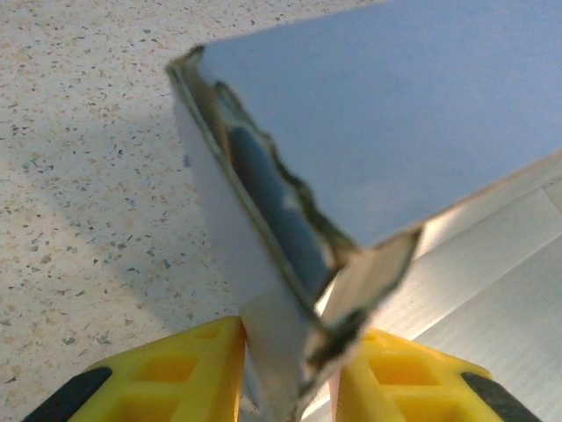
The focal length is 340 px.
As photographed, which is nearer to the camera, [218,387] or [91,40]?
[218,387]

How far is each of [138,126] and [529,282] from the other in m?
0.227

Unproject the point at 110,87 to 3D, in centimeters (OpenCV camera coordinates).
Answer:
(-9.4, -6.7, 18.6)

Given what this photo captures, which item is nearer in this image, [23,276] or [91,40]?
[23,276]

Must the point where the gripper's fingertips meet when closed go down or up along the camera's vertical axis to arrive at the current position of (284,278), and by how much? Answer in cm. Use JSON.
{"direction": "up", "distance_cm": 2.4}

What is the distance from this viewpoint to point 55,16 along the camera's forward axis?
201 mm

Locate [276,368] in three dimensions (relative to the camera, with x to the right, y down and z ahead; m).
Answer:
(-0.001, 0.036, 0.077)

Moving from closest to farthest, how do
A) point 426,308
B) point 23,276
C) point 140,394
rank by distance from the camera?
1. point 140,394
2. point 23,276
3. point 426,308

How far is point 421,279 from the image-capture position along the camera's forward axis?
17.2 cm

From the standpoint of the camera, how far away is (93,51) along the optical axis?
0.195 metres

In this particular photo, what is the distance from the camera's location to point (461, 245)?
0.613 feet

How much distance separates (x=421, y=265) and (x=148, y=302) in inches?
5.22

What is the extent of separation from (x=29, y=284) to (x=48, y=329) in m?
0.020

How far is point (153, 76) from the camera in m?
0.197

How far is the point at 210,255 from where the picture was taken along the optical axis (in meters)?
0.155

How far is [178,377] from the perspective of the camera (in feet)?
0.238

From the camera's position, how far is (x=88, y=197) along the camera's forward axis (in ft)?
0.509

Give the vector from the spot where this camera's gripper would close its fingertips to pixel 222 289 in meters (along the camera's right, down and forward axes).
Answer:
(-0.027, 0.000, 0.057)

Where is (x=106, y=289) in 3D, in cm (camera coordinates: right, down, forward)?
(-7.1, 3.2, 13.9)

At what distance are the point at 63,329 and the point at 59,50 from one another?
0.504 ft

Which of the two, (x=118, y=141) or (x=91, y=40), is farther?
(x=91, y=40)

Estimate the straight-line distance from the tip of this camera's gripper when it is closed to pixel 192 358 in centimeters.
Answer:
3.1

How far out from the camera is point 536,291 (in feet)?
0.600

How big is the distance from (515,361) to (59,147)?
0.796ft

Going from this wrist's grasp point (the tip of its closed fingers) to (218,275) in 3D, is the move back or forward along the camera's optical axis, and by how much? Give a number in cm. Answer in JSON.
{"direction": "forward", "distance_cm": 5.9}

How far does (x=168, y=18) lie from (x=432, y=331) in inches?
9.48

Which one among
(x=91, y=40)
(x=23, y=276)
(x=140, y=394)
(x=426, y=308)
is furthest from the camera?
(x=91, y=40)
